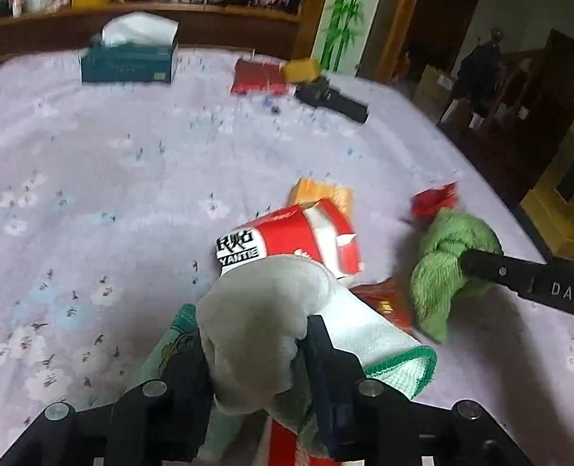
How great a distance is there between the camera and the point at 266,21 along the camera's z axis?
0.719 metres

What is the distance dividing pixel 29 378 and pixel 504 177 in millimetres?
2764

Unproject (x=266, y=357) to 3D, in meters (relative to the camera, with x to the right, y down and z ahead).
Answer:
(-0.006, 0.040, 0.101)

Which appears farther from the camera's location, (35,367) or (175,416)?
(35,367)

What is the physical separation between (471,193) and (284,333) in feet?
1.331

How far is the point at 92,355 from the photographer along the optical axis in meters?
0.158

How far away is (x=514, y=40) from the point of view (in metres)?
3.499

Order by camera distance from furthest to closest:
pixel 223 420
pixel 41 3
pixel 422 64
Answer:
pixel 422 64
pixel 41 3
pixel 223 420

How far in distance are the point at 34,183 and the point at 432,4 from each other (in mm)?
4978

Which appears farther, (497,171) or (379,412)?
(497,171)

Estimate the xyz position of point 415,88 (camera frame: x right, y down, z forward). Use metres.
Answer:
(1.629, -1.800, 3.648)

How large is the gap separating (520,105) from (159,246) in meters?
3.481

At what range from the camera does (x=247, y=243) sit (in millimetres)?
206

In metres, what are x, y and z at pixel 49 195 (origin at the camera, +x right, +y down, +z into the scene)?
(-0.206, -0.035, 0.234)

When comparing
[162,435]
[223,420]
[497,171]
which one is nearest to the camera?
[162,435]

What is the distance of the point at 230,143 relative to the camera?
34.9cm

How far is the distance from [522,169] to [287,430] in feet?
9.140

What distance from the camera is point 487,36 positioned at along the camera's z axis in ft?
11.635

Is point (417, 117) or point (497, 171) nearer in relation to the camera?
point (417, 117)

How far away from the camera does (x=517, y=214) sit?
1816 mm

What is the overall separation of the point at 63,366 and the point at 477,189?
51.0cm

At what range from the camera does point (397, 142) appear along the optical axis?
1.510 ft

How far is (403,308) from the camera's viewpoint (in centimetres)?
19.6
